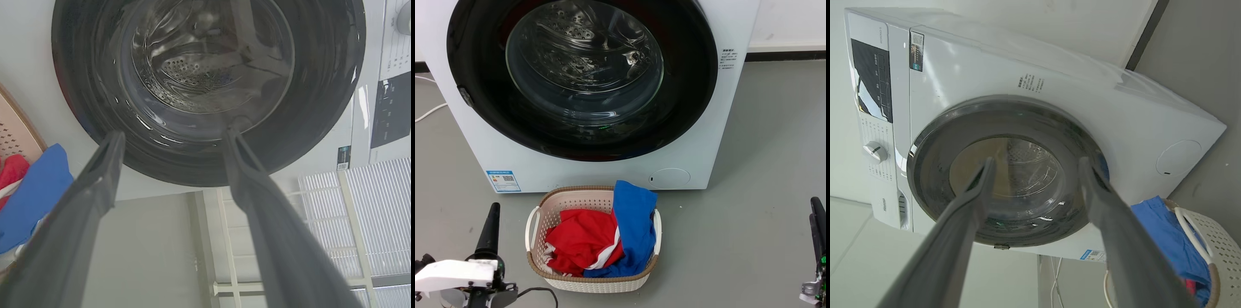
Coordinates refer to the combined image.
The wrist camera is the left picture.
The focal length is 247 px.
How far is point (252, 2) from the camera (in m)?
0.376
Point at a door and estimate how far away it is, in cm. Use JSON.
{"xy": [316, 47], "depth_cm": 37.0}
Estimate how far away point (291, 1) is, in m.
0.349
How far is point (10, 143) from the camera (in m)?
0.480
